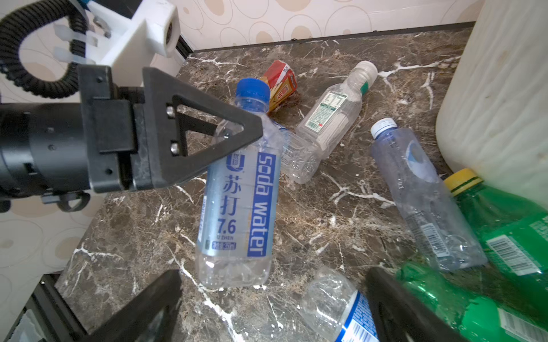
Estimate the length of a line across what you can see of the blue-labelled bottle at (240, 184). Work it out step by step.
Real span ≈ 16.2 cm
Edge pixels: (229, 286), (252, 78)
Span in pixels = √((252 - 229)² + (286 - 78)²) = 209 px
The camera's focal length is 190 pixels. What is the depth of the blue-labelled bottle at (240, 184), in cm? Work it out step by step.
Depth = focal length · real span / span in pixels = 190 · 16.2 / 209 = 14.7 cm
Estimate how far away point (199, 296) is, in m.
0.318
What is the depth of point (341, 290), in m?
0.240
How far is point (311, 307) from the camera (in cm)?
24.0
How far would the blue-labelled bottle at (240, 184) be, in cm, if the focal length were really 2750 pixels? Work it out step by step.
Depth = focal length · real span / span in pixels = 2750 · 16.2 / 209 = 213.2 cm
